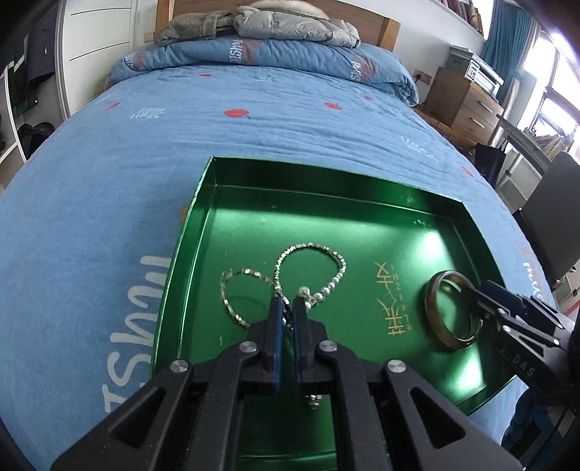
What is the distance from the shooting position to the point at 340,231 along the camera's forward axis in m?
0.191

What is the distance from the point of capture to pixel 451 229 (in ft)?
0.749

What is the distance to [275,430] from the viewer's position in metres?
0.092

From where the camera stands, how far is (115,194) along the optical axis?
179mm

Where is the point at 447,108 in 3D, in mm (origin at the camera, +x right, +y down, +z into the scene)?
(1148, -976, 1057)

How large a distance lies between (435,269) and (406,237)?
0.147 feet

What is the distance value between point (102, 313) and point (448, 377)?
10.56 inches

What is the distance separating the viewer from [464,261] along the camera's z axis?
200 mm

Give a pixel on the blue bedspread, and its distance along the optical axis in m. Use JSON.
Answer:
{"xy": [108, 180], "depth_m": 0.190}

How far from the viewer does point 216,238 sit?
16.6 cm

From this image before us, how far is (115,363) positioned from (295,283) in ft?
0.458

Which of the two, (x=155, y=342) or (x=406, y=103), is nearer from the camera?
(x=155, y=342)

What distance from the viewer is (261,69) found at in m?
0.663

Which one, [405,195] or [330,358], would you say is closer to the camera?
[330,358]

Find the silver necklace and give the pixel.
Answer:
(308, 268)

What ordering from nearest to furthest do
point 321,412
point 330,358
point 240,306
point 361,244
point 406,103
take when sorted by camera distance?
point 330,358
point 321,412
point 240,306
point 361,244
point 406,103

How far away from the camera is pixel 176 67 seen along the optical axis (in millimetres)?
656

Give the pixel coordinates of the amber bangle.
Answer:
(452, 308)

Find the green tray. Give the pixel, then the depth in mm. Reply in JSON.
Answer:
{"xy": [381, 214], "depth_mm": 215}

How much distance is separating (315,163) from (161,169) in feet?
0.598

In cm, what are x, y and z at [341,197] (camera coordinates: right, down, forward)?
(5.5, -4.7, 21.6)
